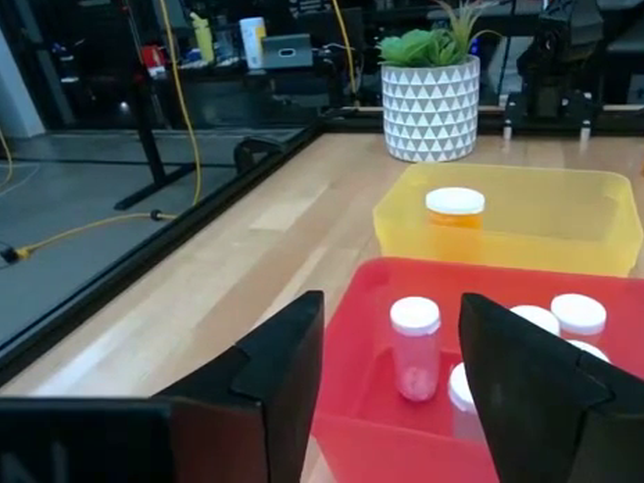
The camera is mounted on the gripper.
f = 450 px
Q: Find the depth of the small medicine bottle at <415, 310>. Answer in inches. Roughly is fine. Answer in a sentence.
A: Along the camera's viewing axis, the small medicine bottle at <415, 310> is 10 in out.
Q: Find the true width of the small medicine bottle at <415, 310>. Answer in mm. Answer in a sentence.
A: In reality, the small medicine bottle at <415, 310> is 25 mm wide.
